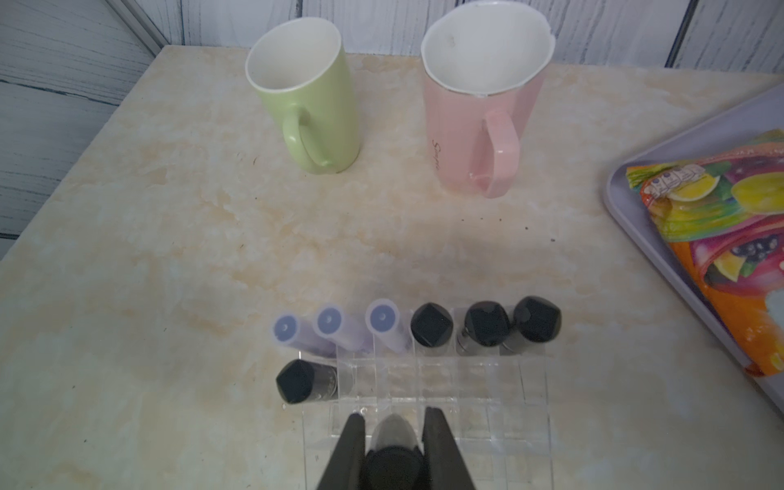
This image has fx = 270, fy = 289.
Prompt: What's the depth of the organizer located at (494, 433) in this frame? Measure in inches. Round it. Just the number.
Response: 8

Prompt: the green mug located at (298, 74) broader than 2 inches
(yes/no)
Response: yes

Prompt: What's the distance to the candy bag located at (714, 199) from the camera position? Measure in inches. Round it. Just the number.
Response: 8

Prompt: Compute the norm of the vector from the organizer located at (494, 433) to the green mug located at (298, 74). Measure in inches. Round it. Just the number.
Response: 12

